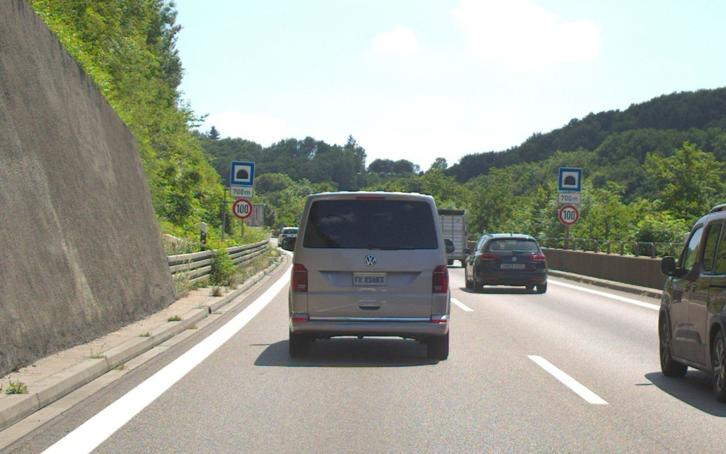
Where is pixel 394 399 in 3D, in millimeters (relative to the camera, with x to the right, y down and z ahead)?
(284, 1513, 15816)

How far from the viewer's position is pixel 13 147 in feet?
62.3

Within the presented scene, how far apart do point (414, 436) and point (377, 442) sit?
0.47m

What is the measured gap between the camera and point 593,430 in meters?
13.7

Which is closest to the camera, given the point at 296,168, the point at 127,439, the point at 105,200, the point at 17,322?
the point at 127,439

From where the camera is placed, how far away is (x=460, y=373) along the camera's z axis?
1935 cm

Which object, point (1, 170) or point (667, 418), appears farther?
point (1, 170)

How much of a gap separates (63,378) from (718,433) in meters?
6.00

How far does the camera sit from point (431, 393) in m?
16.4

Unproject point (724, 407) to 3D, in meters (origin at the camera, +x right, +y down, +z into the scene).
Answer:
(3.19, 1.58, 15.73)

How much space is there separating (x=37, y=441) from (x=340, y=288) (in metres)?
7.49

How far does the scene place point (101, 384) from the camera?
17033mm

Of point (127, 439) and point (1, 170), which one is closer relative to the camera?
point (127, 439)

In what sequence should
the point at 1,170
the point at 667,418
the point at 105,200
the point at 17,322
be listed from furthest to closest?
the point at 105,200 > the point at 1,170 > the point at 17,322 > the point at 667,418

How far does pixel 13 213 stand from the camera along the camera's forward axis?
711 inches

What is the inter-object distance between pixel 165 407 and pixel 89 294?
6584 mm

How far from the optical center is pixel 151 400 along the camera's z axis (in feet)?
50.2

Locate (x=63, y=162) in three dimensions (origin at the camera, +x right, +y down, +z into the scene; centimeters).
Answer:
(-364, -78, 2181)

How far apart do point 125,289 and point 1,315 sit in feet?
25.9

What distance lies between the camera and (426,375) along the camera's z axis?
18.4m

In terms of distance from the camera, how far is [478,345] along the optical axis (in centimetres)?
2332

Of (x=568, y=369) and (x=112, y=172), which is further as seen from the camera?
(x=112, y=172)

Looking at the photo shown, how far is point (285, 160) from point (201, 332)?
127 ft
